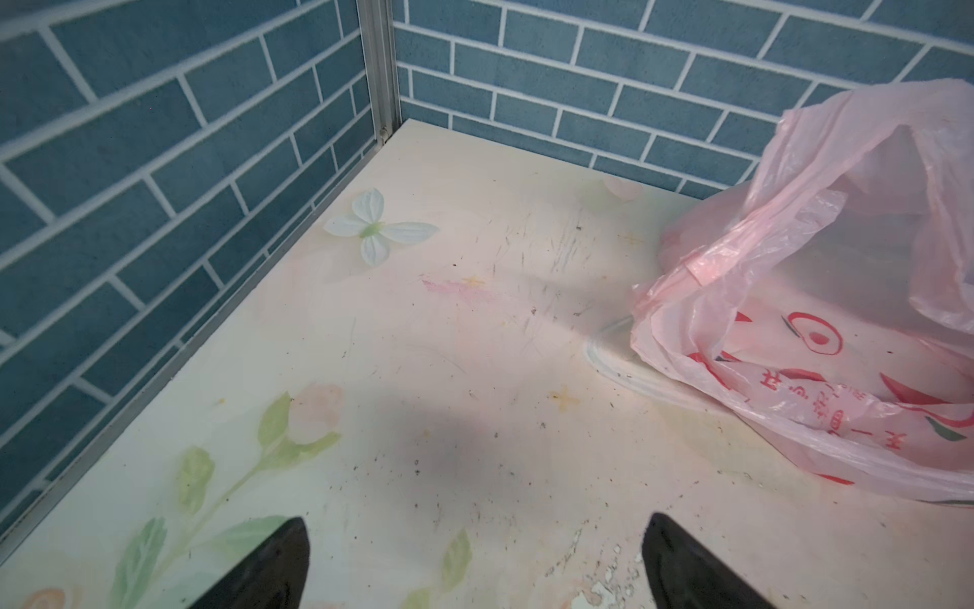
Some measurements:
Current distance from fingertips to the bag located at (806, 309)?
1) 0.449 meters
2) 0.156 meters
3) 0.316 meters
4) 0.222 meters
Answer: 1
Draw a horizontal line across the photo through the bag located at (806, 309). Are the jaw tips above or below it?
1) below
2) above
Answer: 1
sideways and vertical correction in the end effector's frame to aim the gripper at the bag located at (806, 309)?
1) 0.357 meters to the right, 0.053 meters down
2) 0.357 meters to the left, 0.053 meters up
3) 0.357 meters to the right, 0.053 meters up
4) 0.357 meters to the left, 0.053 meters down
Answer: 1
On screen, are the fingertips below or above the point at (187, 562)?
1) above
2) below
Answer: 1
